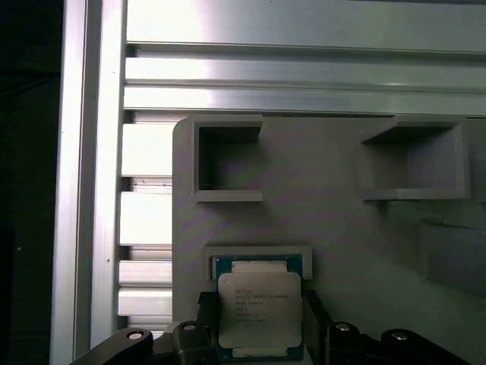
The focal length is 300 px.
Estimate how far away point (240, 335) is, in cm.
15.1
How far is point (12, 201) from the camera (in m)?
1.009
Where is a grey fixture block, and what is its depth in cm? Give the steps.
Position in the image: (422, 148)
Opposite edges: (370, 158), (467, 156)
Apparent size = √((467 - 370)² + (158 - 156)²) = 97 px
Real size ≈ 4.8 cm
Distance from the camera = focal length · real size / apparent size = 300 · 4.8 / 97 = 14.8 cm
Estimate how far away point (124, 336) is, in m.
0.105
